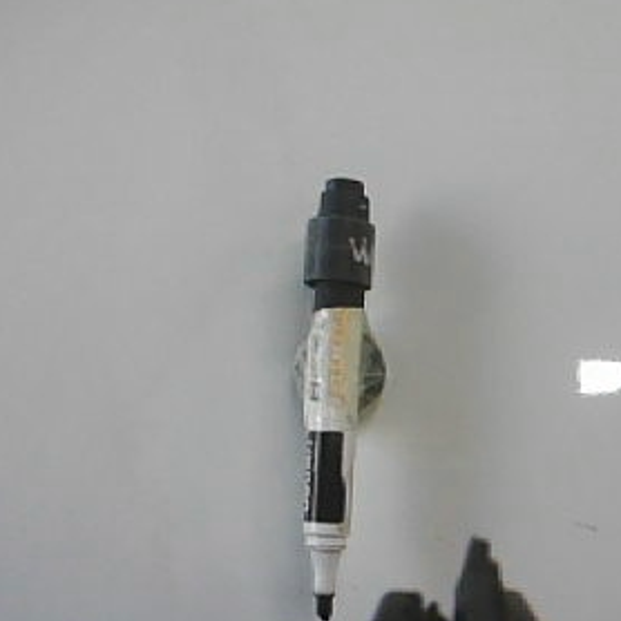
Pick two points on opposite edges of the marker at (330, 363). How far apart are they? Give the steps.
Physical span ≈ 12.9 cm
Endpoints: (313, 592), (345, 180)
Span in pixels = √((345 - 313)² + (592 - 180)²) = 413 px
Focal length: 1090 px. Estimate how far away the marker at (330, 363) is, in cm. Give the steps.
Distance = focal length · physical span / span in pixels = 1090 · 12.9 / 413 = 34.0 cm
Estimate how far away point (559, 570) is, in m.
0.357
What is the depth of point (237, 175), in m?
0.374
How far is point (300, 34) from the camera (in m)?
0.377
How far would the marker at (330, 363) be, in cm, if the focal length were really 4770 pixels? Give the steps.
Distance = focal length · physical span / span in pixels = 4770 · 12.9 / 413 = 149.0 cm
